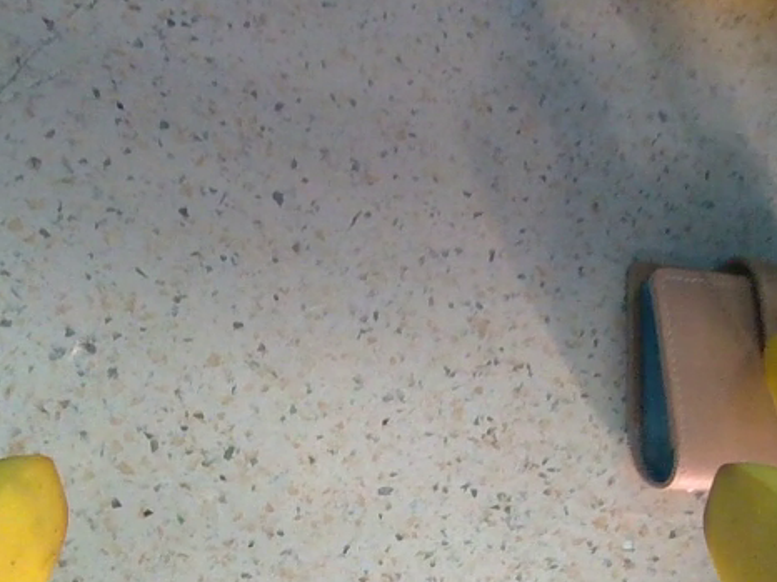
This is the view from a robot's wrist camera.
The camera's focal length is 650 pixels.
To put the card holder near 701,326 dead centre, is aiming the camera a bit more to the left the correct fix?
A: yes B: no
B
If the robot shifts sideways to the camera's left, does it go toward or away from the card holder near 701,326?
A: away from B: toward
A
